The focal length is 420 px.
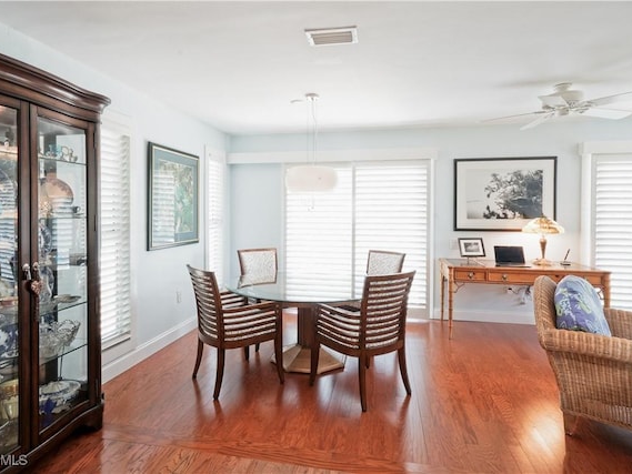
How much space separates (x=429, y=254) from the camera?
4946 millimetres

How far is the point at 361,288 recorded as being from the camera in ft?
11.1

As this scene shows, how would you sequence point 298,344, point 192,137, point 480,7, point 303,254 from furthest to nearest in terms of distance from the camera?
point 303,254, point 192,137, point 298,344, point 480,7

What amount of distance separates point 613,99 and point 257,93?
2608 mm

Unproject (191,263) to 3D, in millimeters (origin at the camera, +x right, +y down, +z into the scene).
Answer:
(-1324, 284, 4388)

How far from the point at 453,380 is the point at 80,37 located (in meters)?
3.40

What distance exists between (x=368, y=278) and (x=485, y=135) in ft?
9.95

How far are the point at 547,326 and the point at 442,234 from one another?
2.64 meters

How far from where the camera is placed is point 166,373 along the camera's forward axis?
3.26 metres

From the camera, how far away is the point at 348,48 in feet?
8.30

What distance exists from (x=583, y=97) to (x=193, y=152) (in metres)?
3.62

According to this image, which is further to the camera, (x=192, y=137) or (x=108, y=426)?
(x=192, y=137)

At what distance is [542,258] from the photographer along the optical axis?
14.5 feet

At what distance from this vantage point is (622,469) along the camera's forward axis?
2118 mm

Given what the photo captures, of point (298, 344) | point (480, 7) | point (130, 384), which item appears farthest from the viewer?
point (298, 344)

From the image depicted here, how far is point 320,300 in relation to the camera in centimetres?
296

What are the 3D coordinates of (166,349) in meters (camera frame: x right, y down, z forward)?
(-1.39, 1.04, 3.83)

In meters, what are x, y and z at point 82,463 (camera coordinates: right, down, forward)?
(-1.19, 1.15, 2.09)

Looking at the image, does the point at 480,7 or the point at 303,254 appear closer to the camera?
the point at 480,7

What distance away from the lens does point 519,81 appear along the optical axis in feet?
10.5

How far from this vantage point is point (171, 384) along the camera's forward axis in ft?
10.0

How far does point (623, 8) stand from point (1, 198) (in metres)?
3.10

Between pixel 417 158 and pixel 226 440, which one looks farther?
pixel 417 158
